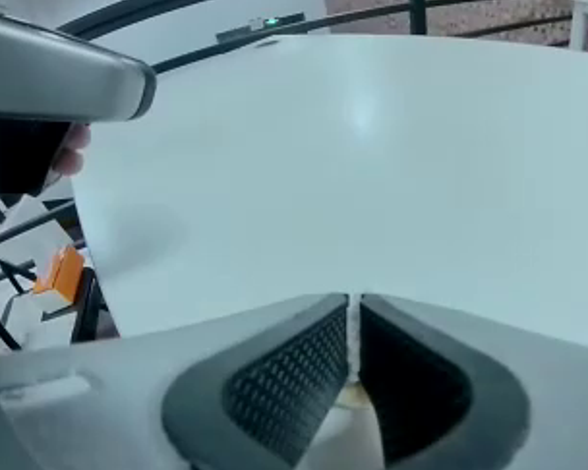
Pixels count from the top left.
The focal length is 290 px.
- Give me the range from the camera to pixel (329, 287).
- Approximately 0.156m.
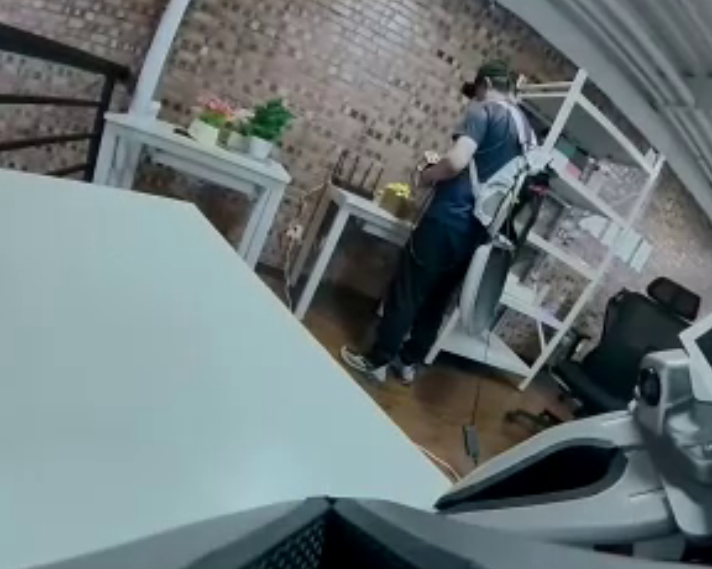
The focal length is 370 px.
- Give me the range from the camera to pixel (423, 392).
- Approximately 2.045m.
